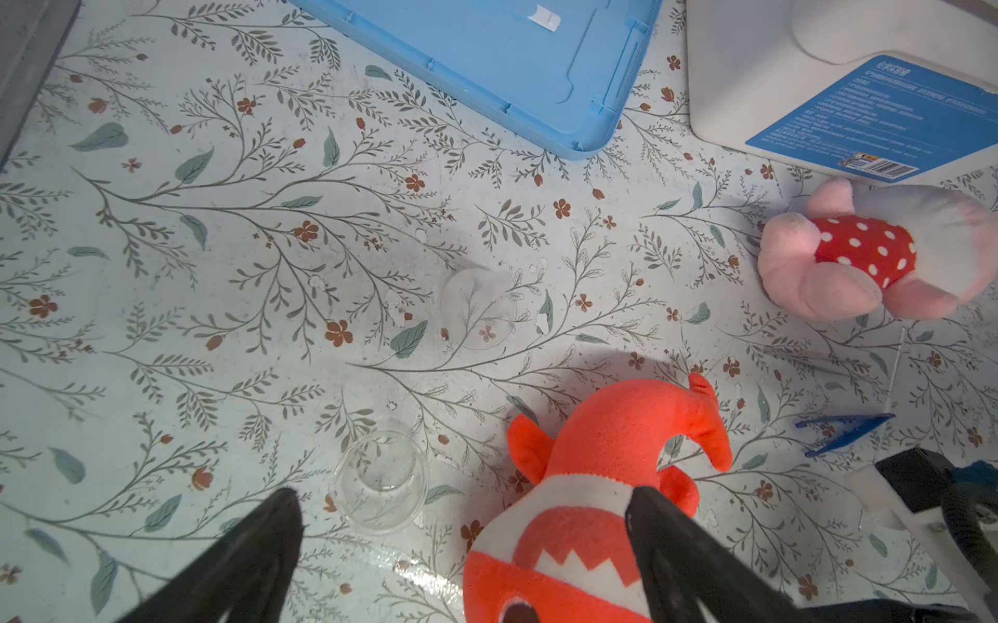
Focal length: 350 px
From the wrist camera's view, which side of the orange plush fish seen at (x=552, y=565) faces toward the gripper: left or right?
left

If this photo were flipped left to right, which half would the part of the white bin seen at (x=854, y=89) appear in, right or left?
left

